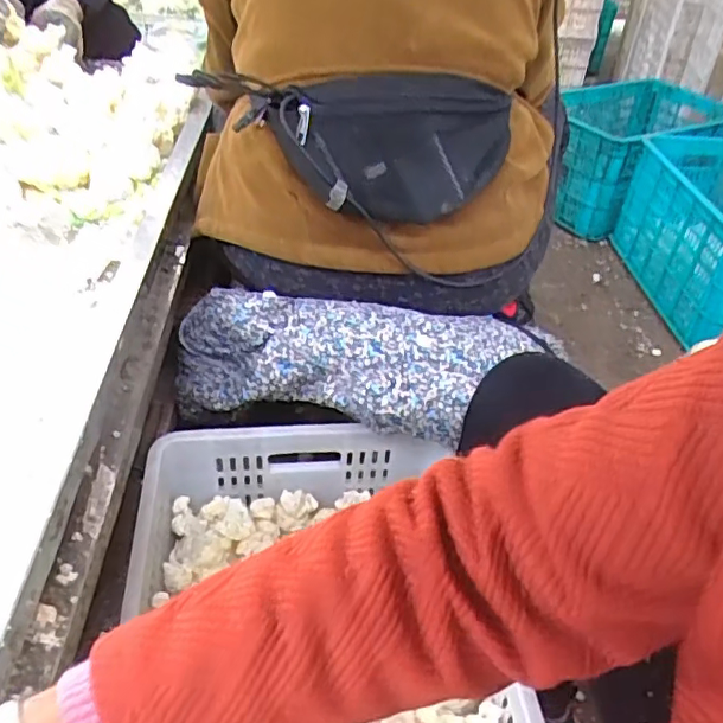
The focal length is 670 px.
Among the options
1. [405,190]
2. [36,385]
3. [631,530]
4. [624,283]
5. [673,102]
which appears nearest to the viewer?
[631,530]

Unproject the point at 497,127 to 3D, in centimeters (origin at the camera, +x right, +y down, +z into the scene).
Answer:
(14.7, -25.4, 72.7)

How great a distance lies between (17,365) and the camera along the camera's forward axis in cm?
69.7

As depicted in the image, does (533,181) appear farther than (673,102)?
No

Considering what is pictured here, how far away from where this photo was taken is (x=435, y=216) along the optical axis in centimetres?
72.1

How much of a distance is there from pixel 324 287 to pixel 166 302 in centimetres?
18.7

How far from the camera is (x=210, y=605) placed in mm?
279

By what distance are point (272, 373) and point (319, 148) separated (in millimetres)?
244

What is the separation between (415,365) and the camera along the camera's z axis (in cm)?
71.8

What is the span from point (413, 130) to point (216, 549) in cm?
48.5

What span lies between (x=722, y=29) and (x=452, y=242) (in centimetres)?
158.4

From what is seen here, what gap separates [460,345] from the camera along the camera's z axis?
0.74 m

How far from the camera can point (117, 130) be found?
1.09 m

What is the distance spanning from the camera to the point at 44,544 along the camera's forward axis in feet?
1.46

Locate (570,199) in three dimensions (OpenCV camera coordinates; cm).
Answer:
(57.1, -44.2, 182.7)

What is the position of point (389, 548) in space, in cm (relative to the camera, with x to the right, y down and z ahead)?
(1.2, 7.9, 28.3)

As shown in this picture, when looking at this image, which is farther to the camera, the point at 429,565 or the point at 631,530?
the point at 429,565

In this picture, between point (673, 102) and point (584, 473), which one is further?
point (673, 102)

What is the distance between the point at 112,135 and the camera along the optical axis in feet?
3.50

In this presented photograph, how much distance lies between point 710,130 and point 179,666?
1.92 metres

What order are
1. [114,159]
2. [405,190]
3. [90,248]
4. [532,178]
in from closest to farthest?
[405,190] → [532,178] → [90,248] → [114,159]

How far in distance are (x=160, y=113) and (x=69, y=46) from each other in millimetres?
416

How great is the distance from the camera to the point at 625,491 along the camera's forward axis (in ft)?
0.77
